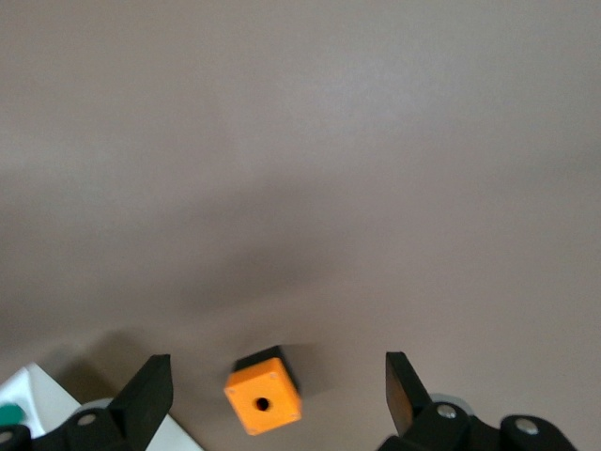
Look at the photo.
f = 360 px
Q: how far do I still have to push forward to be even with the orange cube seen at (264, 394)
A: ~28.2cm
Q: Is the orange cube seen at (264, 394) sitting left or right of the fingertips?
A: left
